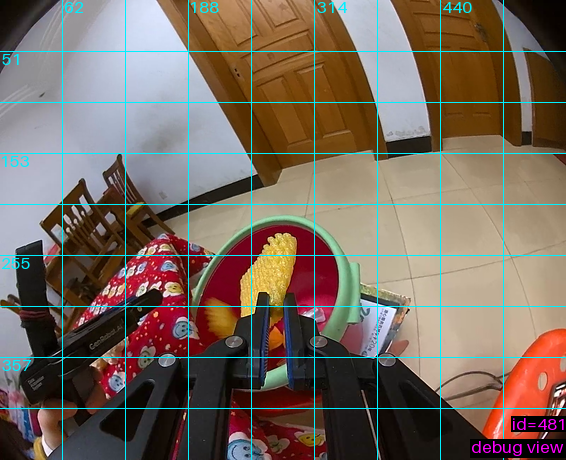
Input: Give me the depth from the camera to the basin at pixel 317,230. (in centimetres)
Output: 27.8 cm
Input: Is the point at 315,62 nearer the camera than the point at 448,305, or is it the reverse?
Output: the point at 448,305
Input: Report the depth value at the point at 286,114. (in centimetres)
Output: 146.7 cm
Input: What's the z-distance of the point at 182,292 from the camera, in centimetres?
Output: 29.7 cm
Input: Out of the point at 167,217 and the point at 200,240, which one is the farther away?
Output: the point at 167,217
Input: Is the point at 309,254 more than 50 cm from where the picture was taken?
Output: no
